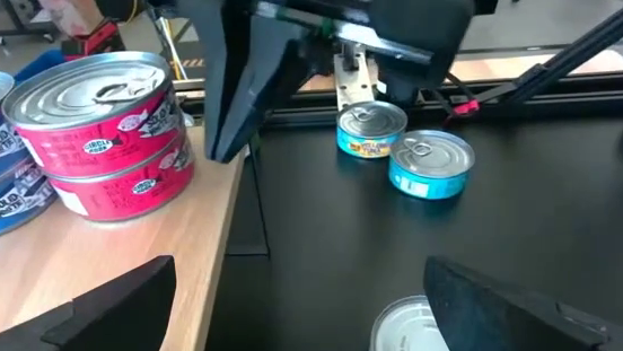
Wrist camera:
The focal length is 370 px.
Prompt: In this picture, how far from the camera is the blue-labelled can near (x=431, y=156), in centimeters? No need to be exact. Tell me briefly.
Response: About 39 centimeters.

Prompt: Not the length, the width: how wide is the skipjack tuna can near (x=93, y=113), in centimeters? No need to be exact. Tell me briefly.
Response: Maybe 7 centimeters.

Prompt: Depth estimate for the red-labelled tin near (x=115, y=196), please. Report lengths in centimeters. No need to be exact. Tell me briefly.
Response: The camera is 19 centimeters from the red-labelled tin near (x=115, y=196).

